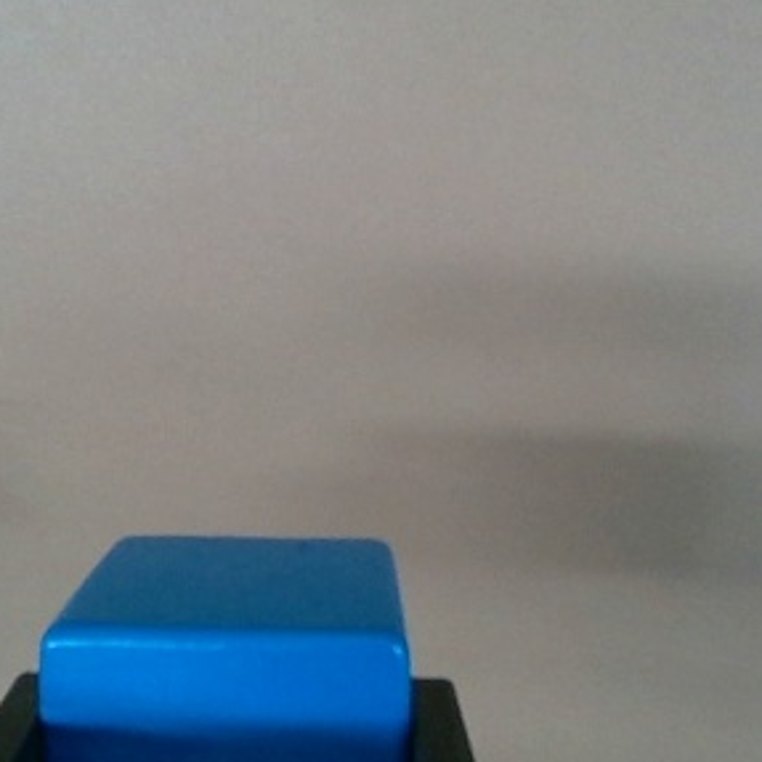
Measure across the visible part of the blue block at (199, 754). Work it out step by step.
Physical span ≈ 4.8 cm
Opposite edges: (47, 752), (406, 757)
Span in pixels = √((406 - 47)² + (757 - 752)²) = 359 px
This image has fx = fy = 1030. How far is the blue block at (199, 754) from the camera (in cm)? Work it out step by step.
Depth = focal length · physical span / span in pixels = 1030 · 4.8 / 359 = 13.8 cm
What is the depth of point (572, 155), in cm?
38.0
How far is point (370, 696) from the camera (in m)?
0.136
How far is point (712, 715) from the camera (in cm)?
43.4
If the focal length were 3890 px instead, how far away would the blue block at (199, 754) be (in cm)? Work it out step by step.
Depth = focal length · physical span / span in pixels = 3890 · 4.8 / 359 = 52.0 cm
